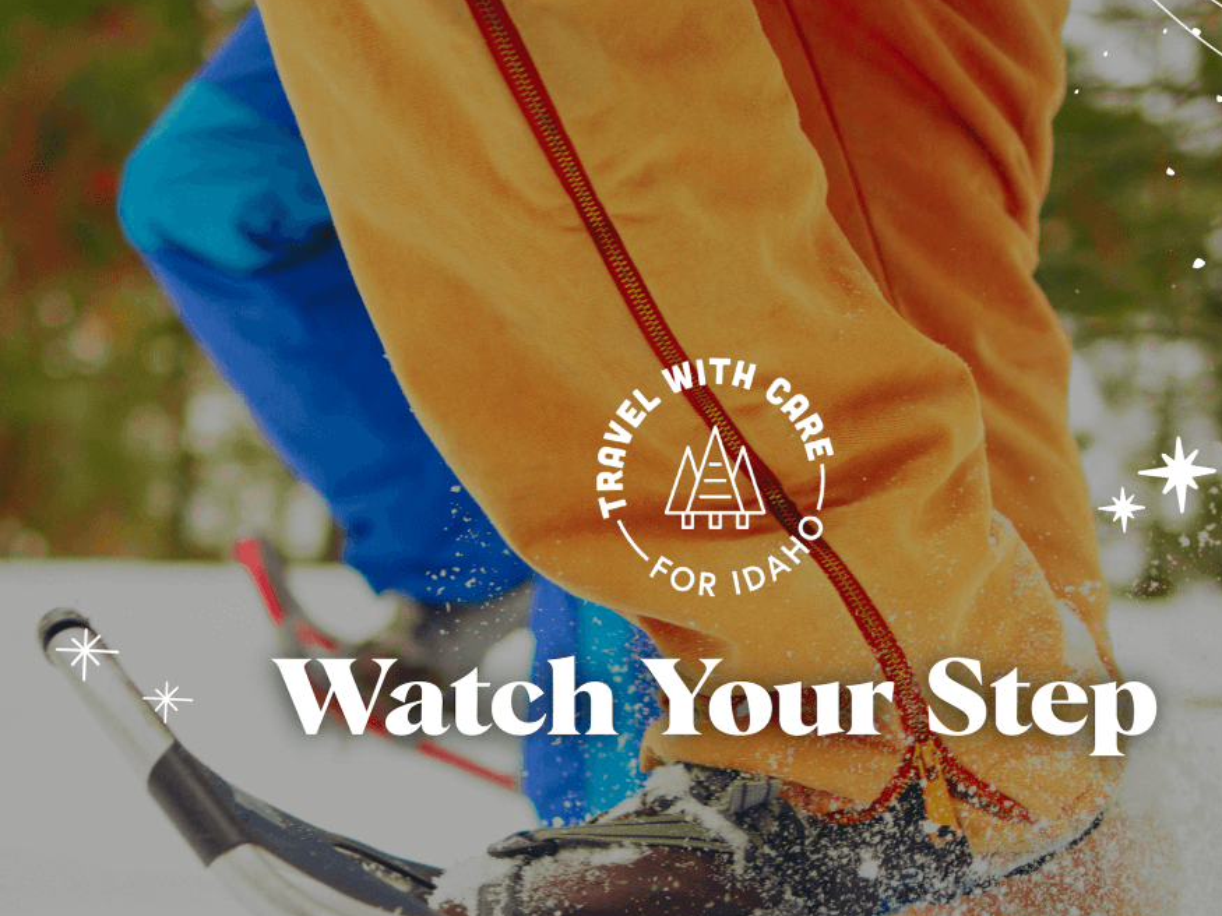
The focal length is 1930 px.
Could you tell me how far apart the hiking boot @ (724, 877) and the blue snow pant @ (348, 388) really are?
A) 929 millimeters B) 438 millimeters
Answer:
B) 438 millimeters
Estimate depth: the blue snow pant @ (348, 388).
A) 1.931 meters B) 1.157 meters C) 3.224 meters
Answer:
B) 1.157 meters
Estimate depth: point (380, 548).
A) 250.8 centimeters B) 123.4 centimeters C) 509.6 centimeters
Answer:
B) 123.4 centimeters
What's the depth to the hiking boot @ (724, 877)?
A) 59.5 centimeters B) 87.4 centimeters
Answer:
B) 87.4 centimeters
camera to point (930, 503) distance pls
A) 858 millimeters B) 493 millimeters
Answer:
A) 858 millimeters
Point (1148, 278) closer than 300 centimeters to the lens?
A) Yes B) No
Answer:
A) Yes
